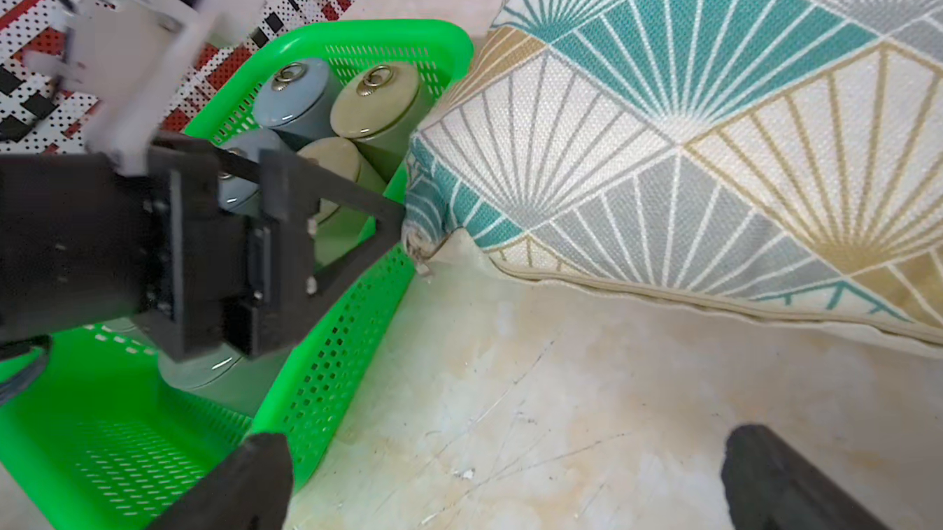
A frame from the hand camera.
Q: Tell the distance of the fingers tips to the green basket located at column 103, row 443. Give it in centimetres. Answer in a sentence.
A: The green basket located at column 103, row 443 is 35.2 cm away.
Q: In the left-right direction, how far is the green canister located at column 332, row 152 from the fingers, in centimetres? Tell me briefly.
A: Roughly 12.5 cm to the left.
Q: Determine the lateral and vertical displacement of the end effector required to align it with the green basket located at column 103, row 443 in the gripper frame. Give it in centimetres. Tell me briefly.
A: Move 26.3 cm to the left and 18.5 cm down.
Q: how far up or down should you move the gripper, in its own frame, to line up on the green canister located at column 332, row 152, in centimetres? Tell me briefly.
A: Move 3.7 cm down.
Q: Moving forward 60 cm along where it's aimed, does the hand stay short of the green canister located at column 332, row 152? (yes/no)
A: no
